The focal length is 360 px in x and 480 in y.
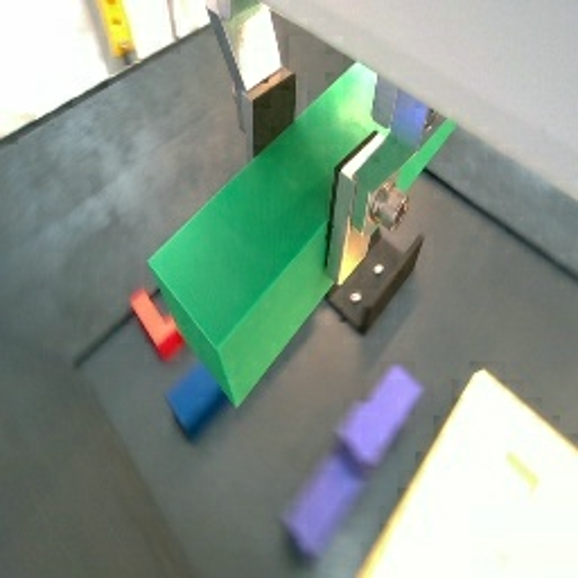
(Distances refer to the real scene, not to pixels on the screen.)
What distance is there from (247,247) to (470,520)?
0.30 m

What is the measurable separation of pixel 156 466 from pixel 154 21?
480 mm

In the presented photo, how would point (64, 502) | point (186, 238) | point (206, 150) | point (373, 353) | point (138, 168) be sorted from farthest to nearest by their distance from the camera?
point (206, 150), point (138, 168), point (373, 353), point (64, 502), point (186, 238)

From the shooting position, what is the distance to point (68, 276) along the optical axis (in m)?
0.43

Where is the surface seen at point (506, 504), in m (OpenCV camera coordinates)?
(0.198, 0.141, 0.308)

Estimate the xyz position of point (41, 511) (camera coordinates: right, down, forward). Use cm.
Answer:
(-19.6, 13.5, 28.6)

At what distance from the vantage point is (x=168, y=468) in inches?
14.89

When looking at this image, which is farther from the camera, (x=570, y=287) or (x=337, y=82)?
(x=570, y=287)

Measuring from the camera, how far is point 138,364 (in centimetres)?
43.6

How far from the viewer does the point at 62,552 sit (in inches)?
10.77

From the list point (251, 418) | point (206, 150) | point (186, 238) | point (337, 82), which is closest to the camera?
point (186, 238)

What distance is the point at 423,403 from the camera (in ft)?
1.33

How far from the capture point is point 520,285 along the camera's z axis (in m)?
0.48

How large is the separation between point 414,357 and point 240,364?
0.35m

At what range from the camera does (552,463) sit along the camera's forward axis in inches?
12.73

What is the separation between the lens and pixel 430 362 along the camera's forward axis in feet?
1.41

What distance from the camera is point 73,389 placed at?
0.40 metres

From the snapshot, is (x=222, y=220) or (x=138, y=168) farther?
(x=138, y=168)

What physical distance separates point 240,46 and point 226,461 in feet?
1.06

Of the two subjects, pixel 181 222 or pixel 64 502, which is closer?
pixel 64 502

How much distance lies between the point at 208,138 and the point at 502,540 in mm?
489

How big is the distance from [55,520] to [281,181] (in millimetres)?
292

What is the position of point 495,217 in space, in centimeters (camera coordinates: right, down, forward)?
(32.2, -8.4, 53.0)
